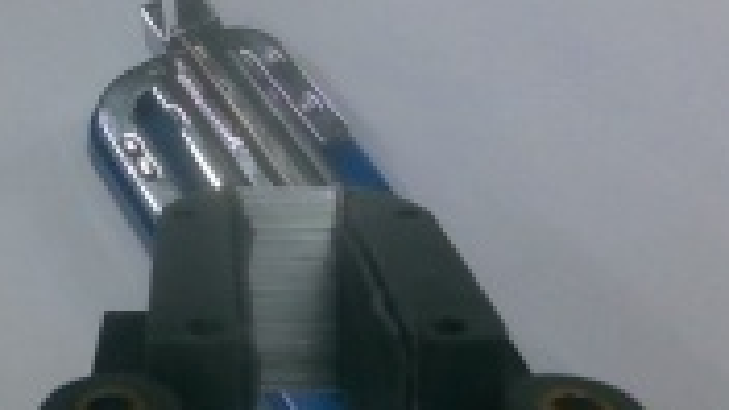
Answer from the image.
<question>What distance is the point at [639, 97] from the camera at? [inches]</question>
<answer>10.0</answer>
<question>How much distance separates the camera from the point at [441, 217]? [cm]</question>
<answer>23.0</answer>
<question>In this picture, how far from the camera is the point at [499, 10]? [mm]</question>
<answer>266</answer>
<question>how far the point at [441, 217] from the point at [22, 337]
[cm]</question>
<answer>10.6</answer>
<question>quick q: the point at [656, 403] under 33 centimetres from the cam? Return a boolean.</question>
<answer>True</answer>
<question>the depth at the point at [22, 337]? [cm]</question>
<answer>20.3</answer>
